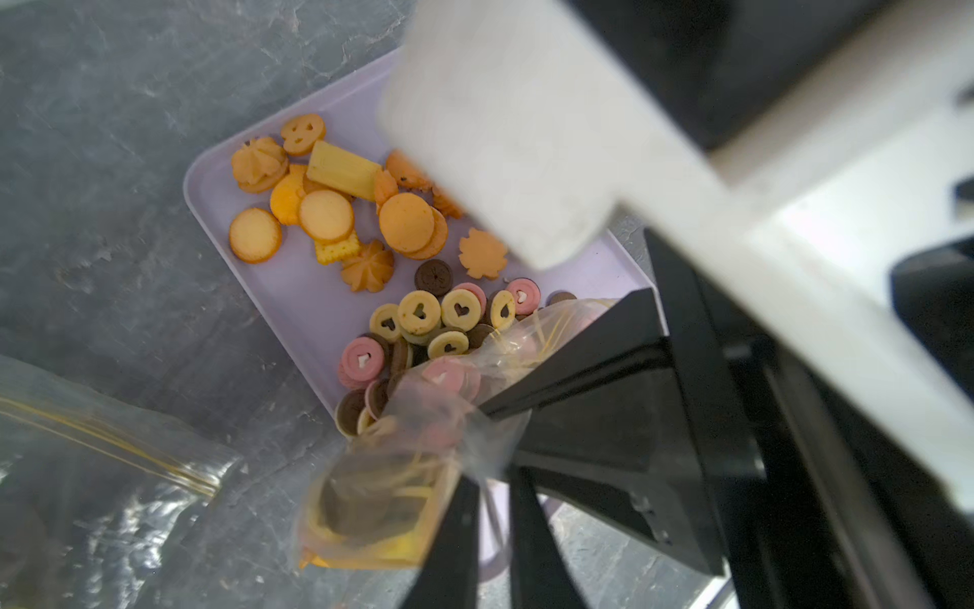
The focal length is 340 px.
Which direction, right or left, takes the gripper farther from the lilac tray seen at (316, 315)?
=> right
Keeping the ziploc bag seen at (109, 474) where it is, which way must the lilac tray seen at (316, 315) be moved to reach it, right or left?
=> left
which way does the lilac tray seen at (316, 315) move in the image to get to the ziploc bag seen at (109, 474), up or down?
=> down
